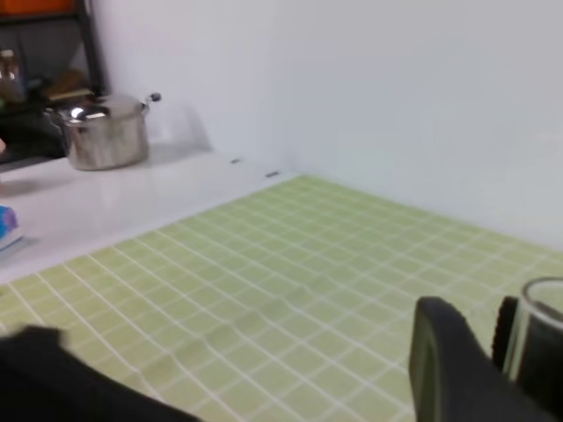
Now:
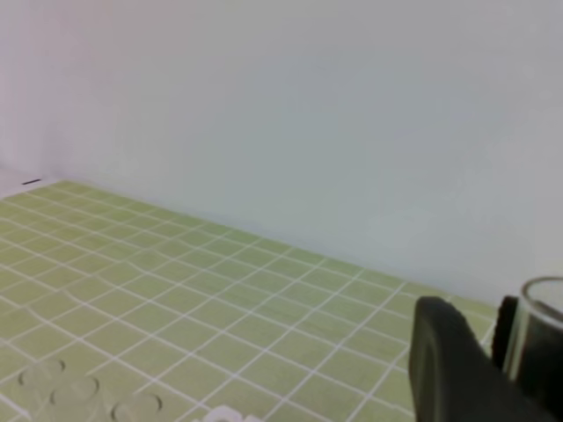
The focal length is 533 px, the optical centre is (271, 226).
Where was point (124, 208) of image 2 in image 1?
[360, 200]
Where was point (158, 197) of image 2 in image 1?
[388, 192]
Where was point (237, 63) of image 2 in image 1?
[481, 88]
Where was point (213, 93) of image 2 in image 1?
[453, 110]
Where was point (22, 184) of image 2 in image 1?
[266, 176]
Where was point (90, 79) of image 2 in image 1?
[336, 95]
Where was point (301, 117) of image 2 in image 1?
[538, 133]
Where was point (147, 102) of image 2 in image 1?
[388, 115]
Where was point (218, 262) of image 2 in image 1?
[456, 250]
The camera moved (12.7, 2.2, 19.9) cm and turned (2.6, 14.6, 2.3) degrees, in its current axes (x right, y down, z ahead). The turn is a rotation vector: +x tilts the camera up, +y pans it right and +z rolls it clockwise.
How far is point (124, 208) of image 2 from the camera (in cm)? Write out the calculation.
In image 1: (360, 200)
Lens distortion: small
Corrected for the turn = (360, 200) rotated by (-2.6, -14.6, -2.3) degrees = (223, 224)
Disparity in x = 223 - 124 = 99 px
Pixels from centre = 223 - 271 = -48 px
Depth = (focal length × move right - pixels from centre × move ahead) / disparity = (533 × 12.7 - (-48) × 19.9) / 99 = (6769.1 - (-955.2)) / 99 = 7724.3 / 99 = 78.0 cm
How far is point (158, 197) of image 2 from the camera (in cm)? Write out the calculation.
In image 1: (388, 192)
Lens distortion: small
Corrected for the turn = (388, 192) rotated by (-2.6, -14.6, -2.3) degrees = (249, 215)
Disparity in x = 249 - 158 = 91 px
Pixels from centre = 249 - 271 = -22 px
Depth = (focal length × move right - pixels from centre × move ahead) / disparity = (533 × 12.7 - (-22) × 19.9) / 91 = (6769.1 - (-437.8)) / 91 = 7206.9 / 91 = 79.2 cm
